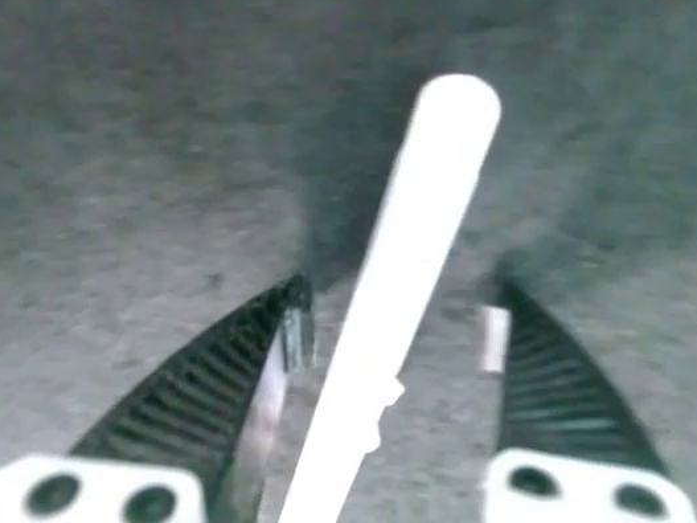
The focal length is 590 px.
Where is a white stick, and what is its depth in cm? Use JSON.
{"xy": [455, 119], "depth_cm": 11.4}
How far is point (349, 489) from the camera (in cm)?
18.5
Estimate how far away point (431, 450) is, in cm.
17.4
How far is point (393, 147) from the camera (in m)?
0.12
